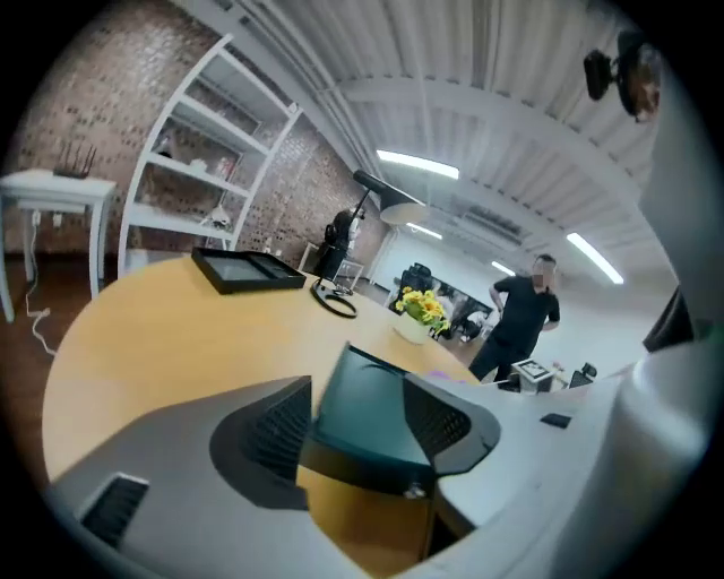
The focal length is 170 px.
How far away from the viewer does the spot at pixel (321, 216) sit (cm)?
312.2 centimetres
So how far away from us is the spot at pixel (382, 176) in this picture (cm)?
341.1 centimetres
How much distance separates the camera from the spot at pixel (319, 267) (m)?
2.631 metres
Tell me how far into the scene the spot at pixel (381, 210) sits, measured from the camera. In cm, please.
49.3 centimetres
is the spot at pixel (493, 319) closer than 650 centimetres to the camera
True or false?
true
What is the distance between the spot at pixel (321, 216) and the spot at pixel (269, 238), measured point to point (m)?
1.140 metres
